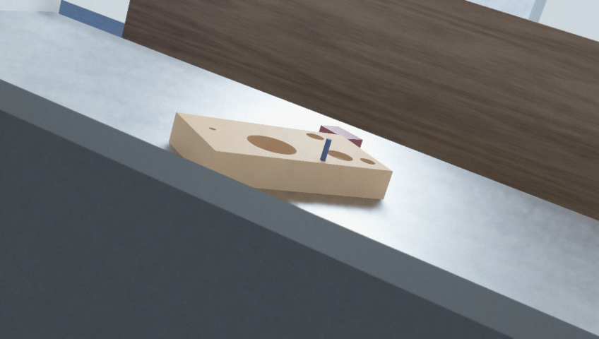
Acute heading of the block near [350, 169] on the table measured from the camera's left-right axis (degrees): 28 degrees
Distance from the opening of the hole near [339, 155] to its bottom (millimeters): 5mm
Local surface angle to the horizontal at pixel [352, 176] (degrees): 90 degrees
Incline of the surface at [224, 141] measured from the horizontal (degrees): 0 degrees
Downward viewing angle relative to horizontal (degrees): 17 degrees
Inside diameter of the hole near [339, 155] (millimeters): 27mm
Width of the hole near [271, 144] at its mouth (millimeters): 48mm
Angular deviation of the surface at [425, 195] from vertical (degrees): 90 degrees
